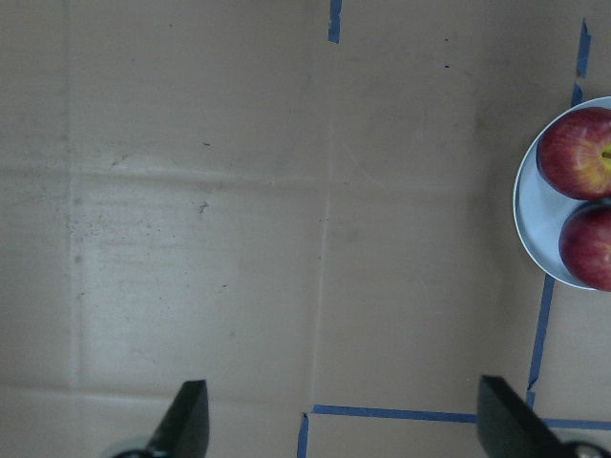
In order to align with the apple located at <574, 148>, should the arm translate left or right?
For the apple located at <574, 148>, it's right.
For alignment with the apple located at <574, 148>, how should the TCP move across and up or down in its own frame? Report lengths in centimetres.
It's 20.2 centimetres right and 10.3 centimetres up.
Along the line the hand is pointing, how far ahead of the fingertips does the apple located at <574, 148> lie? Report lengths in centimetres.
Still 21.1 centimetres.
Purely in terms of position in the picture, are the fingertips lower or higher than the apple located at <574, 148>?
In the picture, the fingertips appear lower than the apple located at <574, 148>.
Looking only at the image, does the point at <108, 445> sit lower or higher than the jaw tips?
In the image, the point at <108, 445> appears lower than the jaw tips.
